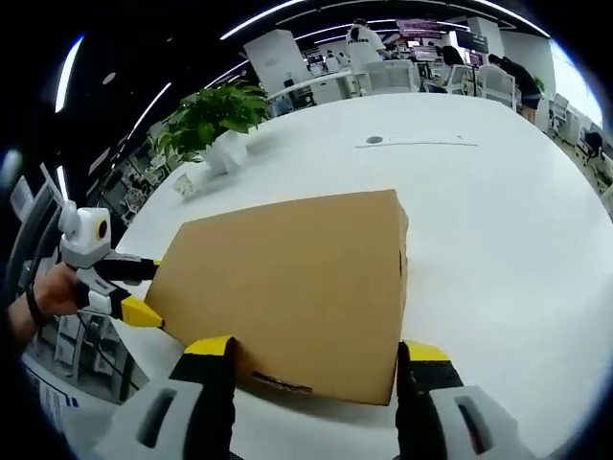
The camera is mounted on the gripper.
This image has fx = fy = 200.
Work out how far the potted plant at column 212, row 123 is from the camera's viewpoint.
a. 43.1 centimeters
b. 91.6 centimeters
c. 20.3 centimeters
d. 194.8 centimeters

a.

Depth to pixel column 465, row 368, please.
a. 21.6 centimeters
b. 12.0 centimeters

b.

Range to pixel column 410, row 355?
a. 30.2 centimeters
b. 15.6 centimeters
c. 8.0 centimeters

c.

Pixel column 146, row 187 — depth?
a. 355.2 centimeters
b. 517.7 centimeters
c. 754.6 centimeters
d. 1099.9 centimeters

a.

depth from camera for pixel column 308, row 290
a. 1.9 centimeters
b. 11.7 centimeters
c. 6.4 centimeters
d. 3.5 centimeters

b.

Range to pixel column 363, row 232?
a. 60.2 centimeters
b. 28.1 centimeters
c. 13.1 centimeters

c.

